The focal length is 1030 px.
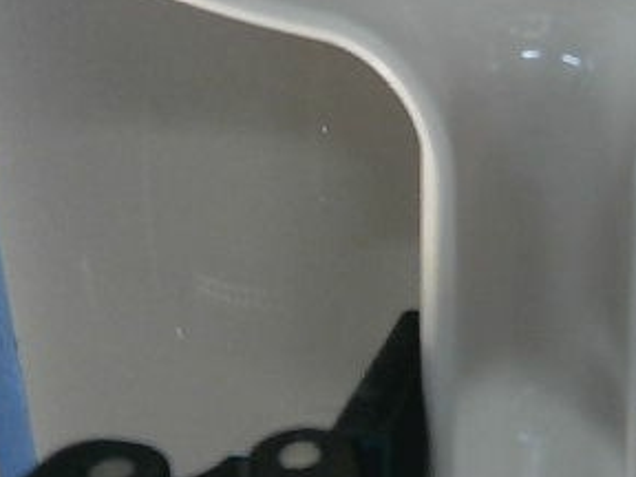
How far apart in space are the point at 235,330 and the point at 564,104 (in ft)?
0.365

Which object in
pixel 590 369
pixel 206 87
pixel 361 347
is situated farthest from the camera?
pixel 361 347

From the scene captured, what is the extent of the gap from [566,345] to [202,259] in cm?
10.5

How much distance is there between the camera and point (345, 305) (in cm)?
22.4

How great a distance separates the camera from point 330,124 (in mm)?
207

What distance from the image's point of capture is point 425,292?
0.463 ft

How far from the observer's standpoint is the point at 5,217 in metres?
0.227

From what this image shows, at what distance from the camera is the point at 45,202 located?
0.224m

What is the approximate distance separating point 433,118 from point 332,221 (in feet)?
0.258

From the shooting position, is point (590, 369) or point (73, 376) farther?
point (73, 376)

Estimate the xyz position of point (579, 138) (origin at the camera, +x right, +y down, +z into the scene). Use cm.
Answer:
(3.6, -1.4, 13.8)

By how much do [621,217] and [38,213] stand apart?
13.3 centimetres

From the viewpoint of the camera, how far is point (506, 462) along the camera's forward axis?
0.453 feet

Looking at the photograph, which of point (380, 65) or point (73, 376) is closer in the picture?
point (380, 65)

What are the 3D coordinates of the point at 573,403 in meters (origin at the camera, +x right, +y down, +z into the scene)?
(0.034, 0.022, 0.137)

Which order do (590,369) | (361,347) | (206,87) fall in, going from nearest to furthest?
(590,369) < (206,87) < (361,347)

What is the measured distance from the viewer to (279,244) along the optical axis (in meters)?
0.220

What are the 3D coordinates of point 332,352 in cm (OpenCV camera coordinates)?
(0.3, 2.4, 22.9)

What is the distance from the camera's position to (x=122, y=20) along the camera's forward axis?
0.672 feet

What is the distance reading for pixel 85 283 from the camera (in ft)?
0.758

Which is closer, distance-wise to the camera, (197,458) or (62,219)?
(62,219)

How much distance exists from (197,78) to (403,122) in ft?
0.136
